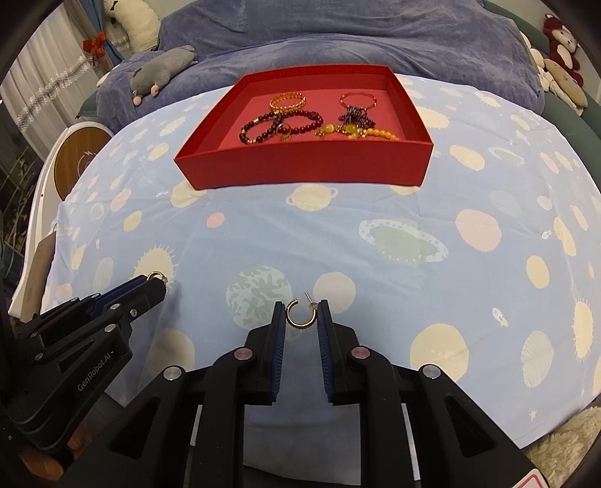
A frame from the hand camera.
Prompt: Please compute the straight-line distance between the red tray at x=301, y=171 and the spot at pixel x=131, y=121. (Unit: cm) Round it.
Response: 123 centimeters

Prompt: Tell me how far it is between the spot at pixel x=254, y=193 and the spot at pixel x=462, y=106. (Unit: cm) Round it.
Response: 37 centimeters

Prompt: Along the optical axis, what's the offset from the spot at pixel x=347, y=329 to the spot at pixel x=131, y=121 in cm? Round it.
Response: 72 centimeters

Prompt: Tell me the distance between the camera and the red tray at x=301, y=171. (Unit: cm) Round it.
Response: 20 centimeters

Prompt: Report the depth value at the spot at pixel x=220, y=270. (Unit: cm) Round it.
Response: 18 centimeters

Prompt: What's the distance between the spot at pixel x=220, y=270 and the spot at pixel x=255, y=294 in cm? Round it.
Response: 4 centimeters

Prompt: So how far away from us is the spot at pixel x=154, y=188 in this picture in cm? Round it.
Response: 26 centimeters

Prompt: Camera distance of the spot at pixel x=462, y=106 in cm? Round it.
Response: 26 centimeters

